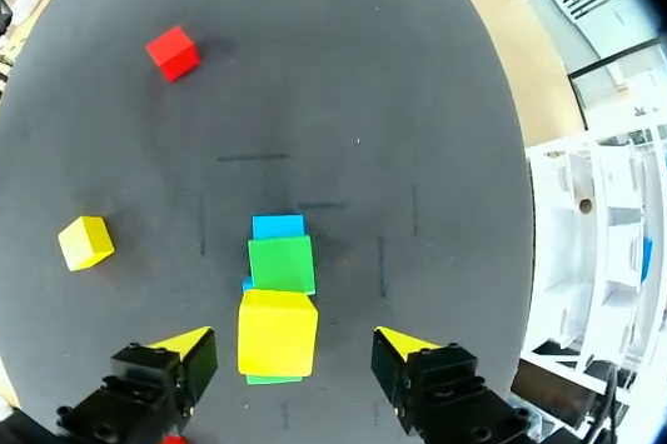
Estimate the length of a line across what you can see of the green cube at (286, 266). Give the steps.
Actual size ~ 3.0 cm
Opposite edges: (251, 270), (312, 264)
Apparent size = sqrt((312 - 251)**2 + (270 - 264)**2) = 61 px
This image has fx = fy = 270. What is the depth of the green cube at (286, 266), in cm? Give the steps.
Distance from the camera = focal length * actual size / apparent size = 270 * 3.0 / 61 = 13.3 cm
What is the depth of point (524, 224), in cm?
21.6
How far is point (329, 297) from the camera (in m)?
0.189
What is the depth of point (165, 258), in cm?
17.2
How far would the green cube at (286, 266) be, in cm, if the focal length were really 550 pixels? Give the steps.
Distance from the camera = focal length * actual size / apparent size = 550 * 3.0 / 61 = 27.0 cm
